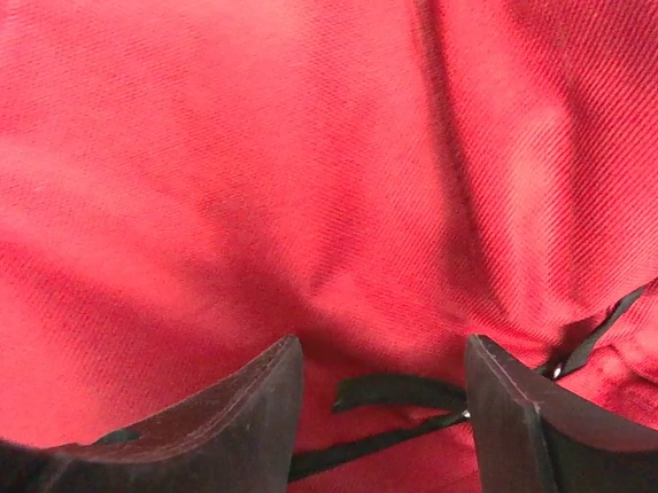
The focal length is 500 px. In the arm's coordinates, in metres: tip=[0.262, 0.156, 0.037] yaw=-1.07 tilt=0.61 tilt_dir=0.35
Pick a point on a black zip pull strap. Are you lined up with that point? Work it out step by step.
Black zip pull strap: at (397, 392)
Where the gripper would land, going straight down: (384, 343)
Gap right in the image: about 0.004 m
Gap up in the image: about -0.016 m
Image right, in the arm's axes = (cos(yaw), sin(yaw)) = (cos(-1.07), sin(-1.07)) = (0.480, -0.877)
Image up, in the arm's axes = (-sin(yaw), cos(yaw)) = (0.877, 0.480)
Move = gap right * image right + gap up * image up = 0.004 * (0.480, -0.877) + (-0.016) * (0.877, 0.480) = (-0.012, -0.011) m
New position = tip + move = (0.262, 0.156) + (-0.012, -0.011) = (0.250, 0.145) m
Length of the move = sqrt((-0.012)^2 + (-0.011)^2) = 0.016 m
Lined up (within 0.02 m)? 0.016 < 0.02, so yes
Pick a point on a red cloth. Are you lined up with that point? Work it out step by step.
Red cloth: at (248, 206)
Where the gripper would land, going straight down: (384, 343)
Gap right in the image: about -0.036 m
Gap up in the image: about 0.043 m
Image right, in the arm's axes = (cos(yaw), sin(yaw)) = (cos(-1.07), sin(-1.07)) = (0.480, -0.877)
Image up, in the arm's axes = (-sin(yaw), cos(yaw)) = (0.877, 0.480)
Move = gap right * image right + gap up * image up = -0.036 * (0.480, -0.877) + 0.043 * (0.877, 0.480) = (0.020, 0.052) m
New position = tip + move = (0.262, 0.156) + (0.020, 0.052) = (0.282, 0.208) m
Length of the move = sqrt(0.020^2 + 0.052^2) = 0.056 m
Lined up (within 0.02 m)? 0.056 >= 0.02, so no
